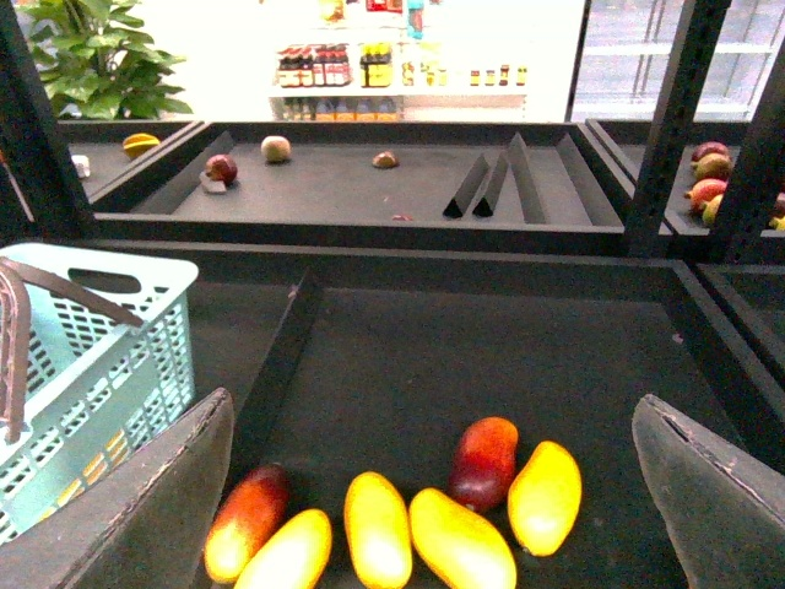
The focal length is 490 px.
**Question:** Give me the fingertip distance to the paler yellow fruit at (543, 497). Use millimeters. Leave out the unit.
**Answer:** 432

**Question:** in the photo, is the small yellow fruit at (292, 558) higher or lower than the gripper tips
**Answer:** Lower.

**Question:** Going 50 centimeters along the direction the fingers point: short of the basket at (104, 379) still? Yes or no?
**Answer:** No.

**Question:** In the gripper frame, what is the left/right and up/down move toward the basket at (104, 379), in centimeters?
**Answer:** 27 left and 21 down

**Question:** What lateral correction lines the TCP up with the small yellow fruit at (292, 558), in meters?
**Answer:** 0.10 left

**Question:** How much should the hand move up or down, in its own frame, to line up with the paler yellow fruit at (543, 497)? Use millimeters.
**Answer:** 333 down

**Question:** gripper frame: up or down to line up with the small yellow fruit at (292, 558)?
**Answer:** down

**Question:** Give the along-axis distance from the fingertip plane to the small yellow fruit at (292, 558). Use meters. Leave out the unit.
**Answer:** 0.18

